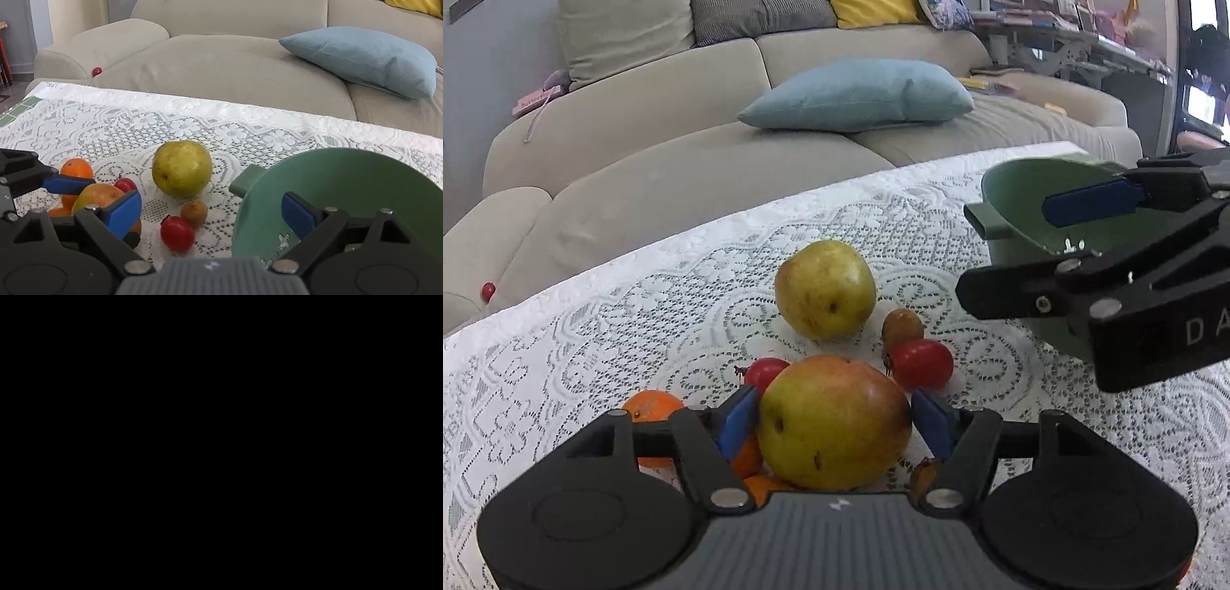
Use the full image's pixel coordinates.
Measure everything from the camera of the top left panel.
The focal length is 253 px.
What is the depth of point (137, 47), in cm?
93.6
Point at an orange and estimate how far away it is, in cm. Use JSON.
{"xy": [76, 168], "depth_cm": 26.7}
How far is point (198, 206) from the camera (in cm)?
23.7
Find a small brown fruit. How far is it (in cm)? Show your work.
Position in the image: (194, 211)
Endpoints: (185, 203), (205, 221)
Size in the image = √((205 − 185)² + (221 − 203)²) = 27 px
True size ≈ 2.5 cm
Distance from the camera = focal length × true size ÷ size in the image = 253 × 2.5 ÷ 27 = 23.4 cm
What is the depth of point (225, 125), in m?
0.41
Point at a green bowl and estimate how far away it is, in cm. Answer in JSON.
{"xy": [367, 187], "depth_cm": 20.9}
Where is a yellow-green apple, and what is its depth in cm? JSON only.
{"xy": [182, 168], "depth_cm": 24.7}
